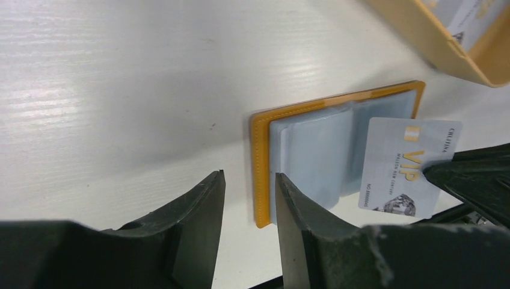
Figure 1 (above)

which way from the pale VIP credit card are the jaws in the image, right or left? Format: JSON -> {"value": "left"}
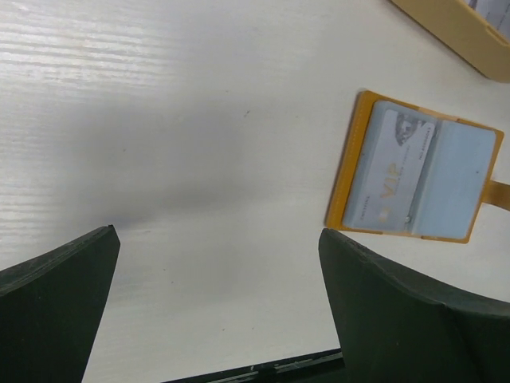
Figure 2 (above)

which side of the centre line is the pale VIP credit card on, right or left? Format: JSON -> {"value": "right"}
